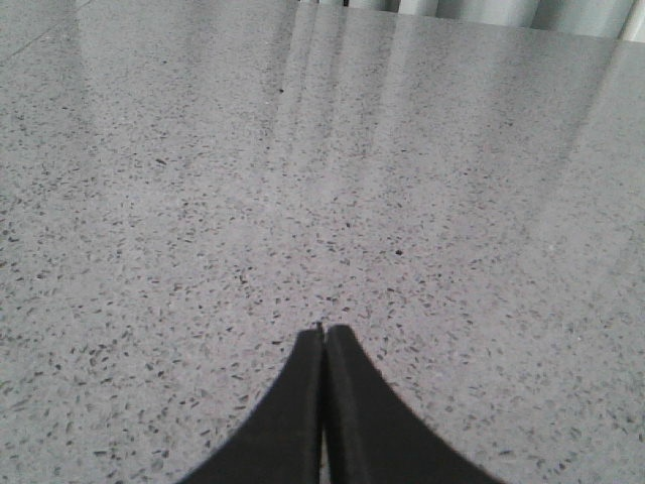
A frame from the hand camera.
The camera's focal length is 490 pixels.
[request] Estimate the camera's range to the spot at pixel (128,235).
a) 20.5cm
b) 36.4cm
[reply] a
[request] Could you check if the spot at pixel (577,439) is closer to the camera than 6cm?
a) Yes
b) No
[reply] b
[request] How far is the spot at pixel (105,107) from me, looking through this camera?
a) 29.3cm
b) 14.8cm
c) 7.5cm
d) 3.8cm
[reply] a
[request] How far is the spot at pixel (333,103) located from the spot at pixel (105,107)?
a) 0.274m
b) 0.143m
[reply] b
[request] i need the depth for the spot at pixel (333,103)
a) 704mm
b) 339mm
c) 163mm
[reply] b
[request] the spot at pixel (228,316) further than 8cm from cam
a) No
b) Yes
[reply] b
